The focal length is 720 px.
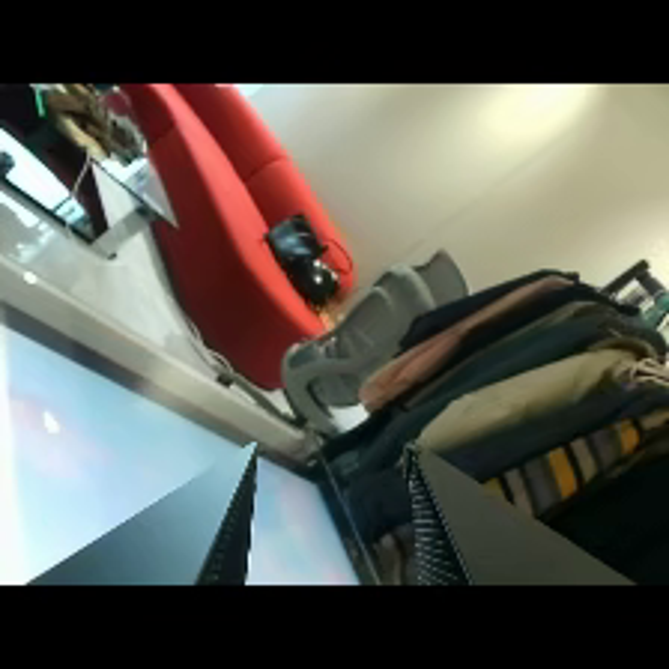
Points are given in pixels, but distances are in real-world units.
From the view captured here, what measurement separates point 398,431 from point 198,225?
172.7cm

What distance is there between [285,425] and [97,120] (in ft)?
4.903

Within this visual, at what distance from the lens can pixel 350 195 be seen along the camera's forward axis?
3.201m

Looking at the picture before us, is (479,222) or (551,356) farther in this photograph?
(479,222)

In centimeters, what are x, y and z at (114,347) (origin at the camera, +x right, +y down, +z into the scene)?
(-23.1, 0.2, 82.0)

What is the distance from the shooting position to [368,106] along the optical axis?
10.993ft

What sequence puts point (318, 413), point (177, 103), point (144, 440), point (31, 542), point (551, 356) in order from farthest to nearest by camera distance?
point (177, 103) > point (318, 413) > point (551, 356) > point (144, 440) > point (31, 542)

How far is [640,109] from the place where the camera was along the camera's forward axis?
270.3 cm

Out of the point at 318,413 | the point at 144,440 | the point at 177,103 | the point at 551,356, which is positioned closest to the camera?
the point at 144,440

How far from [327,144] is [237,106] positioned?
469mm

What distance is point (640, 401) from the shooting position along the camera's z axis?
107.0 centimetres

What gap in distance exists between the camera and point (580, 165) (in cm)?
272.3

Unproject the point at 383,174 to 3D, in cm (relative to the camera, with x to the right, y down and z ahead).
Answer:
(29.5, -75.8, 315.6)

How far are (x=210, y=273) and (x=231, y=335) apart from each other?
0.241 meters

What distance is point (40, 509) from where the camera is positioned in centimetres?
56.2

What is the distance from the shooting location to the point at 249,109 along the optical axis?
343.7 cm

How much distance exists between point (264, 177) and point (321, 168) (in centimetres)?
27.8

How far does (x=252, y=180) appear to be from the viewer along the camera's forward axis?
3279mm

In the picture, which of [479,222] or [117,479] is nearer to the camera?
[117,479]

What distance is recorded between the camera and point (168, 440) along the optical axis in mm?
805

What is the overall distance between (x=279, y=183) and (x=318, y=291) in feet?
2.236

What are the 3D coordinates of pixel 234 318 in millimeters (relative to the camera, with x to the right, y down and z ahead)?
(-297, -102, 2584)

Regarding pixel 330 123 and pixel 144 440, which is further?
pixel 330 123
